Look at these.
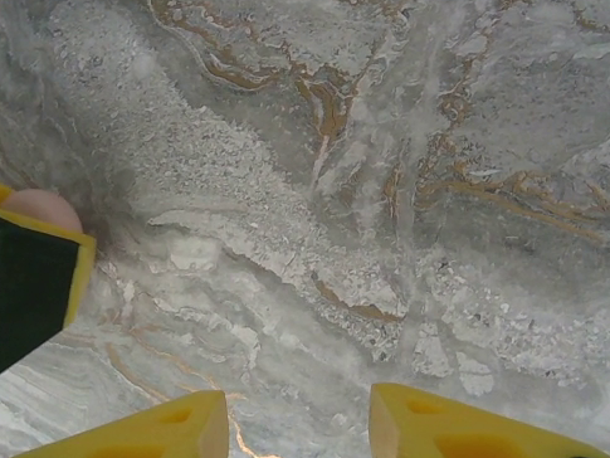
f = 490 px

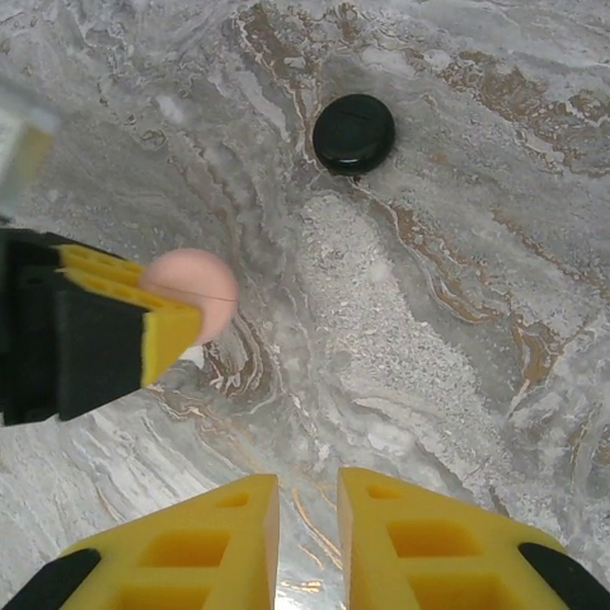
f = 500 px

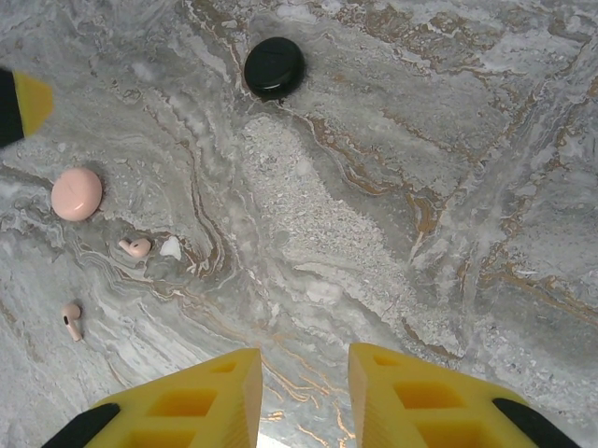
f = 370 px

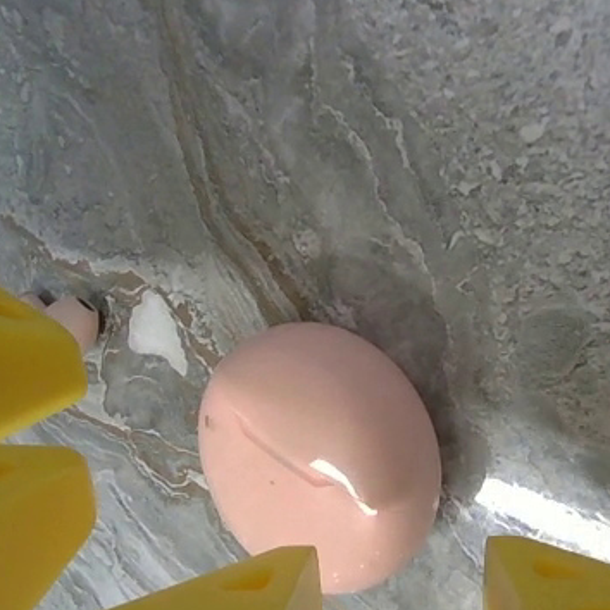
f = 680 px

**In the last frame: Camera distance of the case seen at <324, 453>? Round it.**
11 centimetres

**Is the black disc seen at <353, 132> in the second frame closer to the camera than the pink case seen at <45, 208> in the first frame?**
nope

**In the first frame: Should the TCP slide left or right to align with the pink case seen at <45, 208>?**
left

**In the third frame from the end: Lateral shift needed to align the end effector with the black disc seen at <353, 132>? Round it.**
3 centimetres to the right

